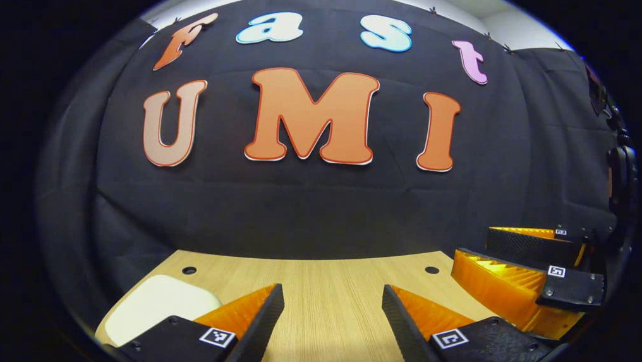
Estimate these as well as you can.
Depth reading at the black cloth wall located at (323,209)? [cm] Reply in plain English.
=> That's 65.1 cm.
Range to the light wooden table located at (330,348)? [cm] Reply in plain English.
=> I'd say 30.9 cm.
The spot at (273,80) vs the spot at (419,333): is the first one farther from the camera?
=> yep
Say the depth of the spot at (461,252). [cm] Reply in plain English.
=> Looks like 10.6 cm.
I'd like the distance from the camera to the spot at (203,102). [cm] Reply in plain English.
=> The depth is 52.2 cm.
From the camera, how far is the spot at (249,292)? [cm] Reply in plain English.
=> 52.6 cm.
